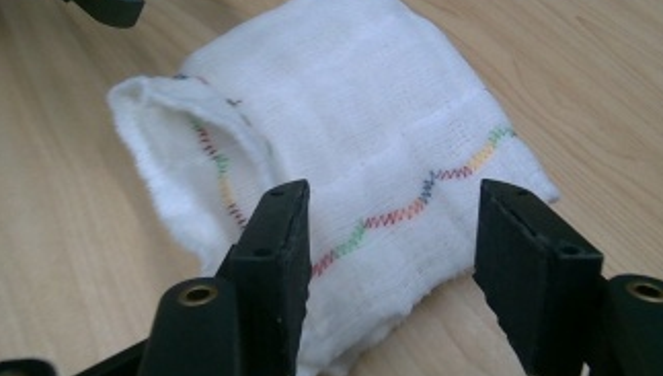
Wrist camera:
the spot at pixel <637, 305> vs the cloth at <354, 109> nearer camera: the spot at pixel <637, 305>
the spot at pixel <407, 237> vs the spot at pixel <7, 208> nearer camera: the spot at pixel <407, 237>
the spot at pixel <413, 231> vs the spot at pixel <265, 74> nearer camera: the spot at pixel <413, 231>
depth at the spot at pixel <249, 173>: 16.1 centimeters
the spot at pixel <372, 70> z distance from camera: 17.7 centimeters
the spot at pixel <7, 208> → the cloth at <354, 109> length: 14.2 centimeters
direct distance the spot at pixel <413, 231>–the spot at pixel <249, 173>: 6.2 centimeters
